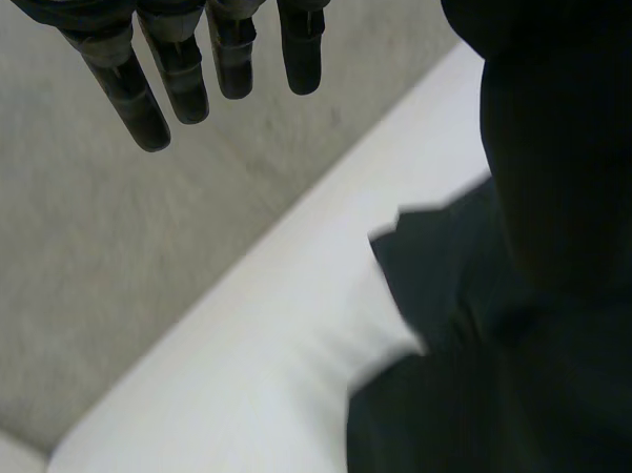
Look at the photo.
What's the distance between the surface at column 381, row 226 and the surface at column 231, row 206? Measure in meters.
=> Approximately 0.326 m
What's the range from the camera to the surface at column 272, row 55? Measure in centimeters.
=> Approximately 73.5 cm
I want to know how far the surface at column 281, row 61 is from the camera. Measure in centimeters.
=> Approximately 74.2 cm
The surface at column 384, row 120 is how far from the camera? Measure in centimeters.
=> Approximately 84.3 cm
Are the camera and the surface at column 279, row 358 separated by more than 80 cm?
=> No
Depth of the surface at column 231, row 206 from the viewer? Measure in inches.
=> Approximately 29.2 in
